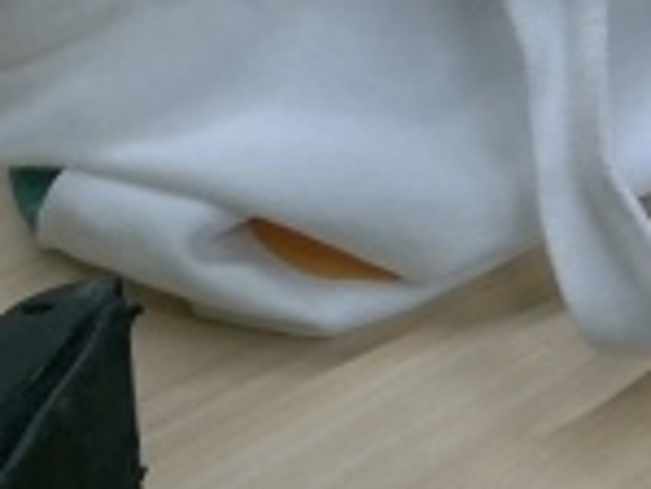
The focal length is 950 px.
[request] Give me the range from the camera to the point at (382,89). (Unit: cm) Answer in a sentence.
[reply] From where the picture was taken, the point at (382,89) is about 19.7 centimeters away.
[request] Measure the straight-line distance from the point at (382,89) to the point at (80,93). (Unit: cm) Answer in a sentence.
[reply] The real-world distance between the point at (382,89) and the point at (80,93) is approximately 6.0 centimeters.
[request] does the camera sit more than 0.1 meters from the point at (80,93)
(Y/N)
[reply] Y
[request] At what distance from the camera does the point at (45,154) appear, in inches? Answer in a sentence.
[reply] The point at (45,154) has a depth from the camera of 7.4 inches.
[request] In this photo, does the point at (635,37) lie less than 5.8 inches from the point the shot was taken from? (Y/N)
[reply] N
